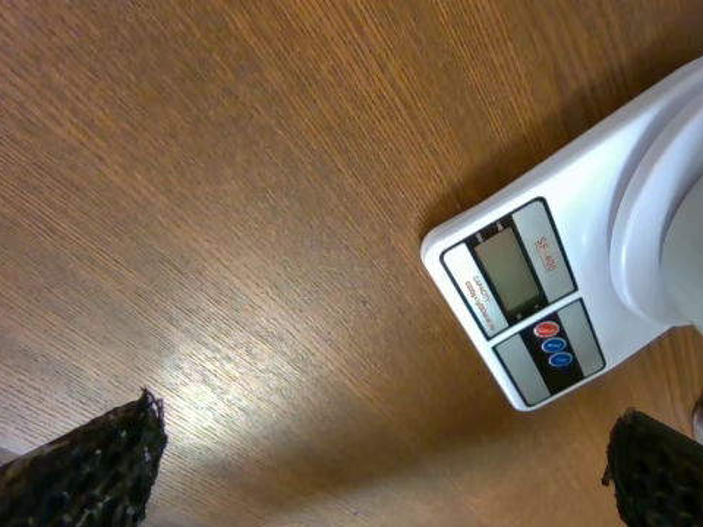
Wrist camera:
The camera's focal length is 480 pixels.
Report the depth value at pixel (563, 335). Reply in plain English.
About 262 millimetres from the camera.
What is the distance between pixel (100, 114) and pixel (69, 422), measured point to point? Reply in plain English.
I'd say 143 millimetres.
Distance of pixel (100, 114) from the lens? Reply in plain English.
It's roughly 174 millimetres from the lens.
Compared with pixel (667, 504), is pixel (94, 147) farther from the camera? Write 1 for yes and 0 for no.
1
